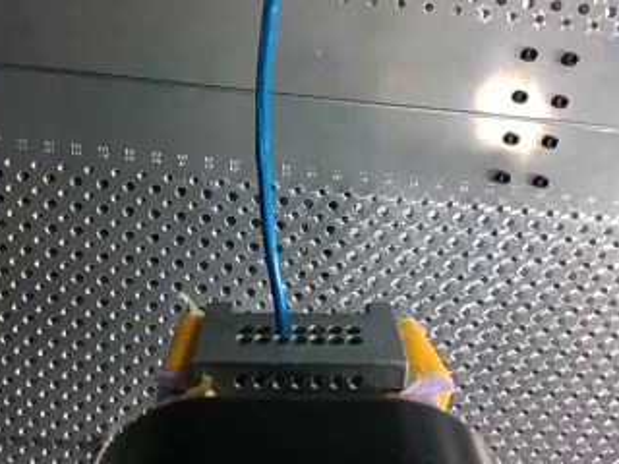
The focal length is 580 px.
> distance from camera to point (517, 178)? Tell me briefly.
Depth: 0.462m.
> Point (333, 24) further away than point (76, 416)?
No.
> Need depth of point (316, 258) from the camera. Tell me briefly.
Somewhere near 0.474m.
